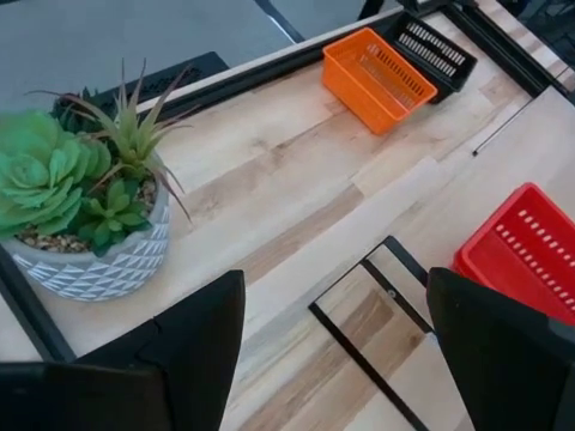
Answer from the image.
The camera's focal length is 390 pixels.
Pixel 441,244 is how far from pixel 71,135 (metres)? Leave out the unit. 0.306
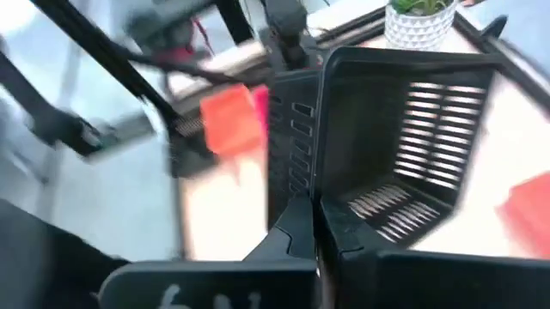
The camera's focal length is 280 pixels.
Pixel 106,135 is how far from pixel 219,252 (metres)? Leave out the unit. 0.493
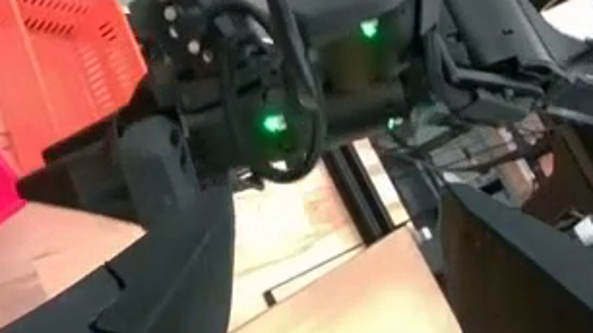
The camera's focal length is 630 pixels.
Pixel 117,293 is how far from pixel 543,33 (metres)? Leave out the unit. 0.316
